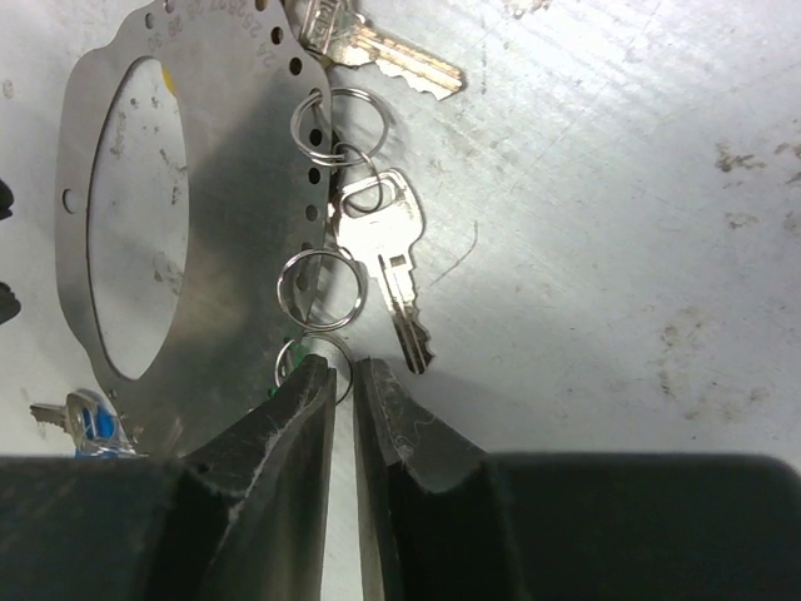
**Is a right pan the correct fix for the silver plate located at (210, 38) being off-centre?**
No

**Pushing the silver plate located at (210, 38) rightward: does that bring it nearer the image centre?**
Yes

